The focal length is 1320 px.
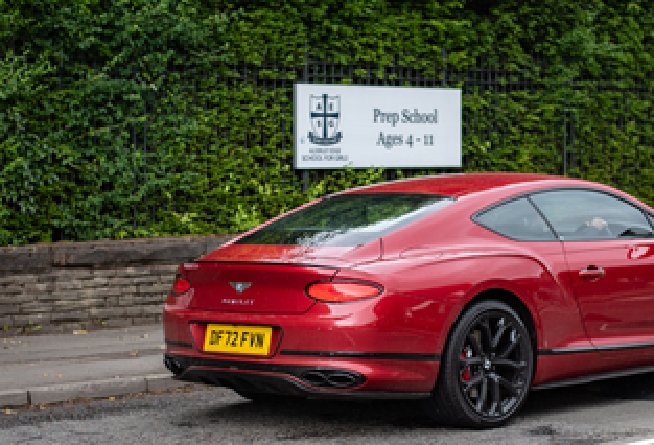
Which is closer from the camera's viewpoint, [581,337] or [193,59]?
[581,337]

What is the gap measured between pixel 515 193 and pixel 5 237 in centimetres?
574

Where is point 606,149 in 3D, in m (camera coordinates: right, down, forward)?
(3.79, -0.99, 17.78)

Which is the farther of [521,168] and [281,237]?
[521,168]

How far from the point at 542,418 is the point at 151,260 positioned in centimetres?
581

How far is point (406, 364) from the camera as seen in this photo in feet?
24.6

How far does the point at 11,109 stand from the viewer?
12.5 metres

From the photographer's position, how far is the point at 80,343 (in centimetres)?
1168

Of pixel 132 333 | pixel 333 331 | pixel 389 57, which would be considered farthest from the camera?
pixel 389 57

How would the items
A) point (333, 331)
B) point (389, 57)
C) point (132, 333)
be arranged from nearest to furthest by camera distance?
point (333, 331) → point (132, 333) → point (389, 57)

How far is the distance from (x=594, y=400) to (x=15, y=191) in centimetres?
615

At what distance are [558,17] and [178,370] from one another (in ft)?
33.9

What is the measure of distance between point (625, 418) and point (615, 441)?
0.76 meters

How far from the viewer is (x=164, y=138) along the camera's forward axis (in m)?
13.4

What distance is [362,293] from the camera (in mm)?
7431

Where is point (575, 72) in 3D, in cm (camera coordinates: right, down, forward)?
(324, -196, 1719)

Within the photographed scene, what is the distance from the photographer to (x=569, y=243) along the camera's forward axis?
334 inches

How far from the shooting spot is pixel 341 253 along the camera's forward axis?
768 centimetres

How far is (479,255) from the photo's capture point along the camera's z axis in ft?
25.9

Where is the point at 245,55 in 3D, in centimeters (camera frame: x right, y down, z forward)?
(-84, -174, 1394)

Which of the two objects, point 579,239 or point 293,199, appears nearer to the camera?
point 579,239

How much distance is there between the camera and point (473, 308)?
307 inches

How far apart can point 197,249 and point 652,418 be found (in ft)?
20.6
